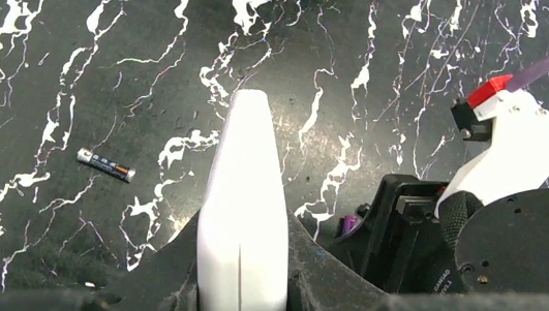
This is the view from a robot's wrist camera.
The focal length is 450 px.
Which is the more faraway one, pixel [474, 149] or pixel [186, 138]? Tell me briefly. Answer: Pixel [474, 149], I'd say.
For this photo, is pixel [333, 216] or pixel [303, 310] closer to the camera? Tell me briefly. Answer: Pretty sure it's pixel [303, 310].
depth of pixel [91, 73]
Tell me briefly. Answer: That's 34.3 cm.
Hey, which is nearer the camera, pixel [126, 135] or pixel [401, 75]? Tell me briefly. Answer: That would be pixel [126, 135].
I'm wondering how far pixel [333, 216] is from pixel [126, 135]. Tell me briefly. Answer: Roughly 18.1 cm in a straight line.
